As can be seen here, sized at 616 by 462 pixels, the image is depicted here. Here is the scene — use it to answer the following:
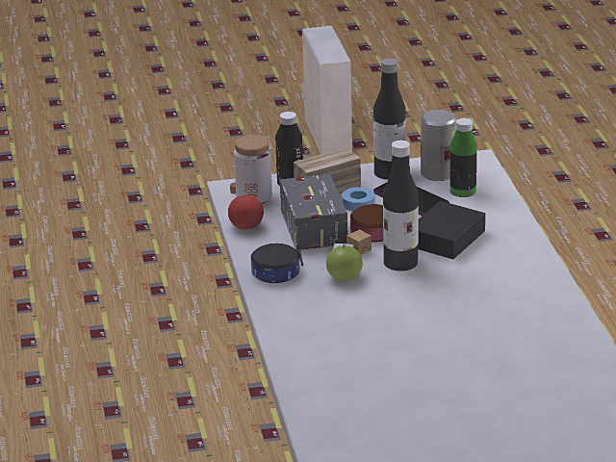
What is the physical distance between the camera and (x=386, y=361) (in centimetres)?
295.2

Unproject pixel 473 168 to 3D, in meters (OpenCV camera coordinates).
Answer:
(0.305, -0.115, 3.402)

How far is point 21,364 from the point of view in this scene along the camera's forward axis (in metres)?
4.167

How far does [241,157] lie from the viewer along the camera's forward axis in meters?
3.372

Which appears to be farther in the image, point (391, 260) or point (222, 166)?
point (222, 166)

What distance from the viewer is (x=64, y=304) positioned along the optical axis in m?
4.386

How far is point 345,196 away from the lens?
11.149 feet

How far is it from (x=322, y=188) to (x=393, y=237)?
0.222 metres

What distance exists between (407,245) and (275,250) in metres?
0.229

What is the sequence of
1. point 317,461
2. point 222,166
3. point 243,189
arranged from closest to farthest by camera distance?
point 317,461 → point 243,189 → point 222,166

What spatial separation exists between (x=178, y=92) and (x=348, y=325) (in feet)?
8.079

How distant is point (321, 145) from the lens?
499.4cm

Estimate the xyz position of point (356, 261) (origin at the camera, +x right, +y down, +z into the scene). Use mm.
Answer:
(83, 52, 3144)

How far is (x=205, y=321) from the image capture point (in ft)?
14.118

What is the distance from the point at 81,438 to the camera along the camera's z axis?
391.2cm

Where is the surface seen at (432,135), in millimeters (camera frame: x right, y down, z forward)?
(232, -178, 3433)

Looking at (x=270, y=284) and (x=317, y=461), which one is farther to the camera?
(x=270, y=284)

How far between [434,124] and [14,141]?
202.8 centimetres

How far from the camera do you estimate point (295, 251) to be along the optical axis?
10.483 ft

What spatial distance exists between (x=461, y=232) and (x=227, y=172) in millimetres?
1796

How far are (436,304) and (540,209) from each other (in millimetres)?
1689

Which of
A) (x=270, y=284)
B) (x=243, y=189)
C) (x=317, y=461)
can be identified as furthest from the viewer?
(x=243, y=189)

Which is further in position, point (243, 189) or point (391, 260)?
point (243, 189)
